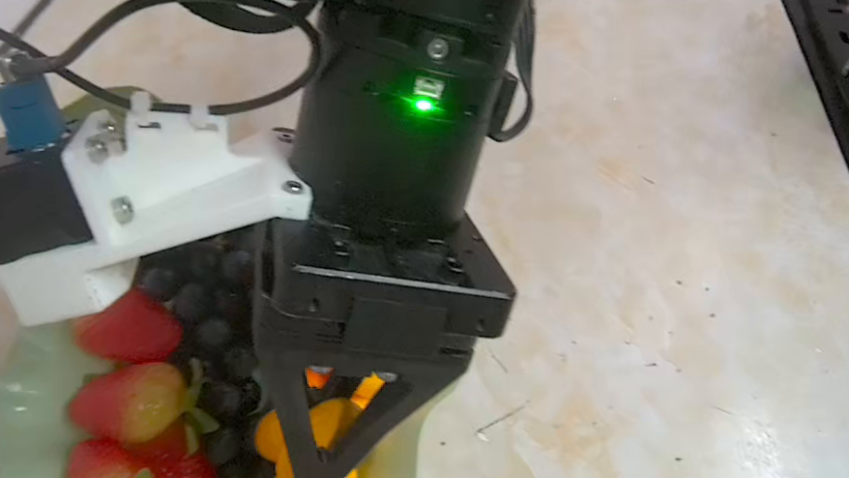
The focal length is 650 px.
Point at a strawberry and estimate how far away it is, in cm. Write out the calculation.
Position in the image: (132, 401)
Edge pixels: (68, 413), (189, 398)
Size in the image = sqrt((189 - 68)^2 + (413 - 398)^2) = 122 px
Actual size: about 6.1 cm
Depth = focal length * actual size / size in the image = 650 * 6.1 / 122 = 32.5 cm
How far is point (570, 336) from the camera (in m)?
0.378
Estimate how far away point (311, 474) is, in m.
0.222
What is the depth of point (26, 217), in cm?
17.4
